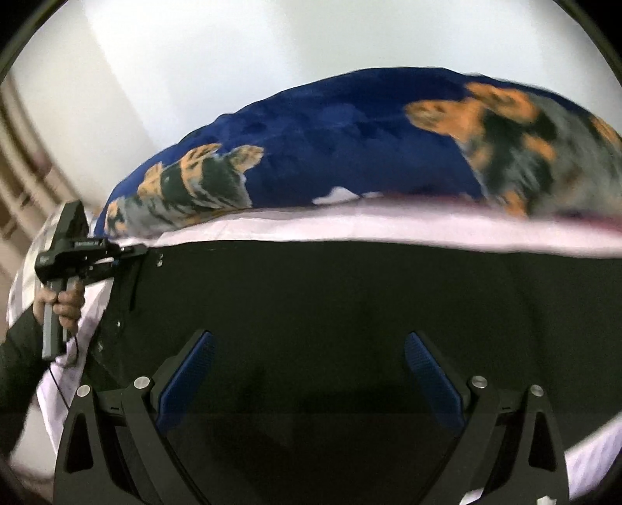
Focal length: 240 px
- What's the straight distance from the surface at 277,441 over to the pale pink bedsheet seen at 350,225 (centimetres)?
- 19.7 cm
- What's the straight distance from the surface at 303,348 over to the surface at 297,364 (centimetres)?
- 1.3 cm
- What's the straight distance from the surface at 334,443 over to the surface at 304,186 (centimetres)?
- 21.2 cm
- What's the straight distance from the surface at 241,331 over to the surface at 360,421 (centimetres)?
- 11.7 cm
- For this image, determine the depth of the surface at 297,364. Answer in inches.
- 6.4 in
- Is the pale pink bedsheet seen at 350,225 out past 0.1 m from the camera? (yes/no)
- yes
